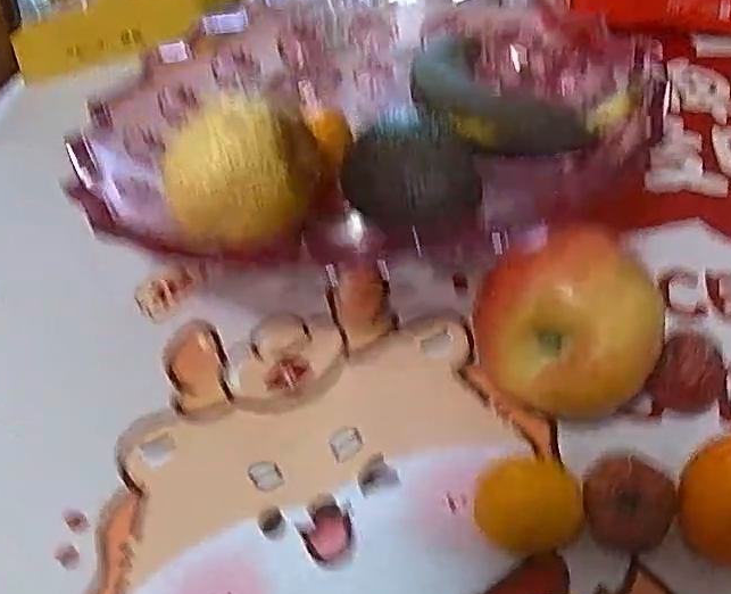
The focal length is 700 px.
Query: What distance separates the surface at x=115, y=575 from the camera? Reply in plain English.
Result: It's roughly 231 mm from the lens.
Query: What distance separates the surface at x=11, y=108 from the camera? Reply in plain English.
Result: It's roughly 544 mm from the lens.
Query: What distance separates the surface at x=506, y=379 from the camera? Reply in plain English.
Result: It's roughly 239 mm from the lens.
Query: What distance separates the surface at x=204, y=379 from the camera? Reply in plain English.
Result: It's roughly 289 mm from the lens.
Query: What distance separates the surface at x=541, y=298 from the camera? Reply in plain English.
Result: It's roughly 226 mm from the lens.
Query: What distance separates the surface at x=106, y=562 from the camera? Reply in plain English.
Result: It's roughly 235 mm from the lens.
